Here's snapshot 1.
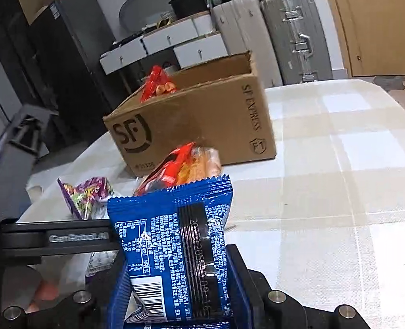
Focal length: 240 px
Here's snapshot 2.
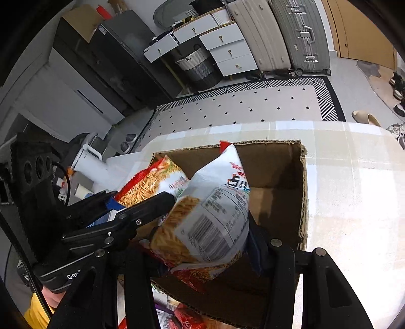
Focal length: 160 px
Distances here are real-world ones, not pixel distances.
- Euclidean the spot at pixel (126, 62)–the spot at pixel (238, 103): 1.56 m
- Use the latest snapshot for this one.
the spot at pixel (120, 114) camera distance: 2.64 m
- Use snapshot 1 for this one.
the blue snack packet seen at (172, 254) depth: 0.10 m
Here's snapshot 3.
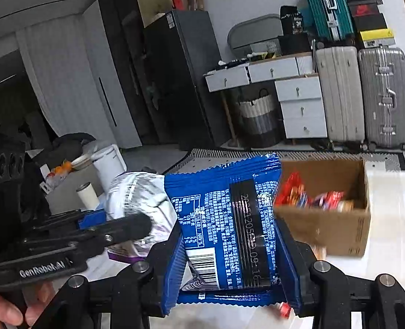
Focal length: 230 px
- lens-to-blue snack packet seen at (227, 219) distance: 0.10 m
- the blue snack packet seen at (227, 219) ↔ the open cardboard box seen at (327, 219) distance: 0.29 m
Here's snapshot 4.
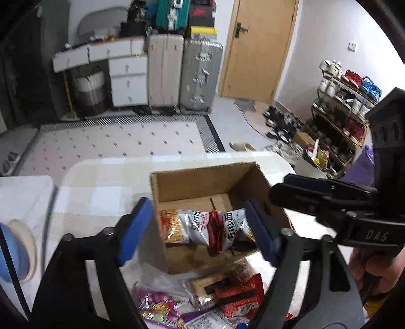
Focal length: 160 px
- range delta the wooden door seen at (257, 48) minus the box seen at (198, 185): 1.52 m
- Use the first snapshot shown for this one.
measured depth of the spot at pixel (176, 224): 0.10 m
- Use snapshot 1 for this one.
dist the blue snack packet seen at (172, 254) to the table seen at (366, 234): 0.17 m
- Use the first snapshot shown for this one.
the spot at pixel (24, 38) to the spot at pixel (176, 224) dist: 3.03 m
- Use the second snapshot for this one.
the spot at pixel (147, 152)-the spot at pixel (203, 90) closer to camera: The spot at pixel (147, 152)
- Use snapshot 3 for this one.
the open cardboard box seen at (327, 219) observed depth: 0.32 m
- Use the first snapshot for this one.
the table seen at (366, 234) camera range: 0.17 m
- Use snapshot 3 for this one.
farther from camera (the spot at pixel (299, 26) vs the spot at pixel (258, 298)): The spot at pixel (299, 26)
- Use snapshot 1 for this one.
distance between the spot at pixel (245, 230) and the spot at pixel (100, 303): 0.17 m
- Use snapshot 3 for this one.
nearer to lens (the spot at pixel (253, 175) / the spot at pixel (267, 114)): The spot at pixel (253, 175)
